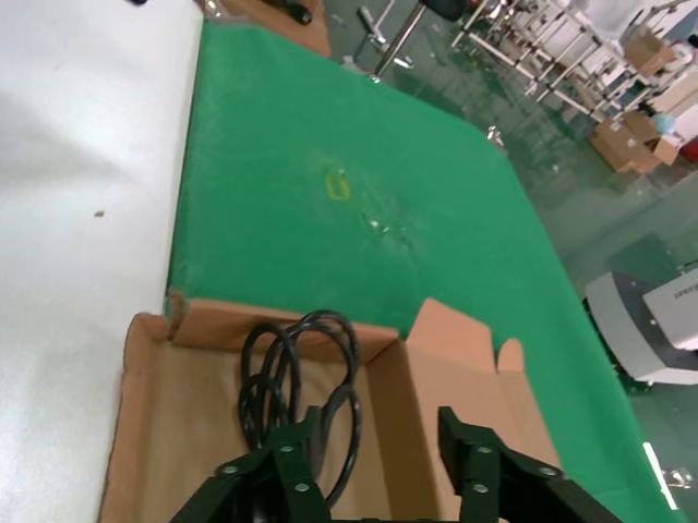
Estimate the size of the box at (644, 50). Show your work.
True size ≈ 41.5 cm
Endpoints: (630, 36), (661, 67)
Size in pixels = sqrt((661 - 630)^2 + (67 - 36)^2) = 44 px
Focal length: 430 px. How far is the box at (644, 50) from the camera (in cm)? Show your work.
Distance from the camera = focal length * true size / size in pixels = 430 * 41.5 / 44 = 405.6 cm
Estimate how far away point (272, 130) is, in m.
0.514
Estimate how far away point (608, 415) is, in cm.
53.4
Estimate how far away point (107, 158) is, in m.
0.379
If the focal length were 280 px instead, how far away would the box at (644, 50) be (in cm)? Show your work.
Distance from the camera = focal length * true size / size in pixels = 280 * 41.5 / 44 = 264.1 cm
